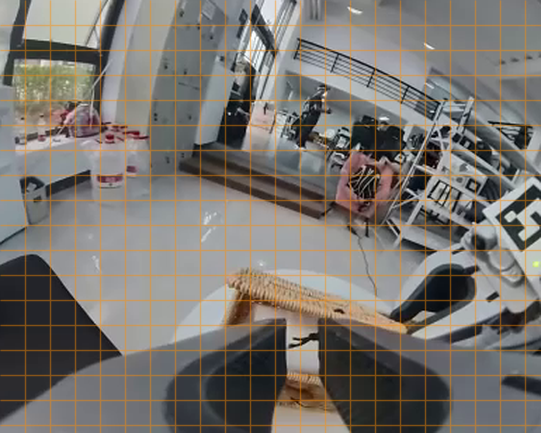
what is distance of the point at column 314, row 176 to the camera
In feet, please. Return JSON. {"answer_ft": 10.7}
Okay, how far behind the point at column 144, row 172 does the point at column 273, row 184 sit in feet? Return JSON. {"answer_ft": 3.0}
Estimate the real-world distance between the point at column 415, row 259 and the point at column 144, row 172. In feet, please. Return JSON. {"answer_ft": 10.4}
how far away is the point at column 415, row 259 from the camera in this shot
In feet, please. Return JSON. {"answer_ft": 7.5}
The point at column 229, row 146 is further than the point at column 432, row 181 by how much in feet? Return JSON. {"answer_ft": 3.8}
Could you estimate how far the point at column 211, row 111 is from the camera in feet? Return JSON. {"answer_ft": 8.6}
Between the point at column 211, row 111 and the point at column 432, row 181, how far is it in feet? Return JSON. {"answer_ft": 9.6}
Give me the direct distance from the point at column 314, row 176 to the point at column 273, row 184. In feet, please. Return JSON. {"answer_ft": 2.8}
